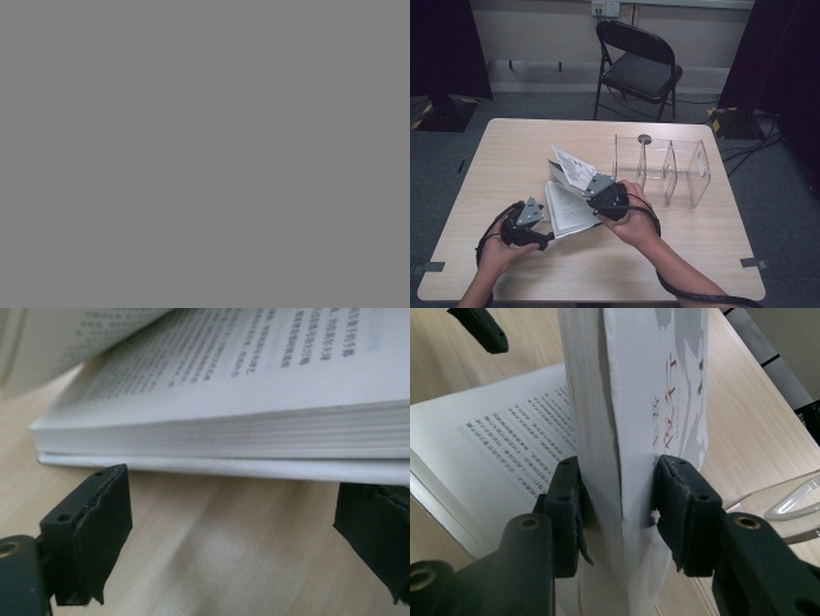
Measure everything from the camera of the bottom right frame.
Prompt: Tell me the distance between the camera and the bottom pages near [519, 443]. Use mm.
Response: Roughly 159 millimeters.

Prompt: The spot at pixel [811, 384] or the spot at pixel [635, 462], farther from camera?
Response: The spot at pixel [811, 384].

Prompt: From the camera's point of view, is the spot at pixel [523, 403] more than 300 millimeters away? Return a boolean.
Response: False

